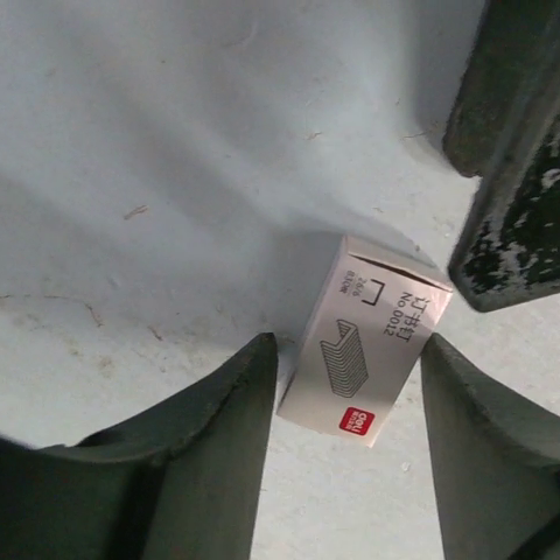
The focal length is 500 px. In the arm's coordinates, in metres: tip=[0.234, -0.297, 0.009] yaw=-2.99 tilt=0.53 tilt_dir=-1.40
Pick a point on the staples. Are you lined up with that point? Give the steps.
Staples: pixel (364, 338)
Where the gripper would land: (347, 340)
Offset right in the picture: about 0.005 m
Offset up in the picture: about 0.008 m
Picture right, in the arm's axes = (cos(yaw), sin(yaw)) = (cos(-2.99), sin(-2.99)) = (-0.989, -0.151)
Picture up, in the arm's axes = (-sin(yaw), cos(yaw)) = (0.151, -0.989)
Move = offset right * picture right + offset up * picture up = 0.005 * (-0.989, -0.151) + 0.008 * (0.151, -0.989) = (-0.004, -0.009) m
Goal = tip + move = (0.234, -0.297) + (-0.004, -0.009) = (0.230, -0.306) m
Distance to move = sqrt((-0.004)^2 + (-0.009)^2) = 0.010 m
Lined up (within 0.02 m)? 0.010 < 0.02, so yes
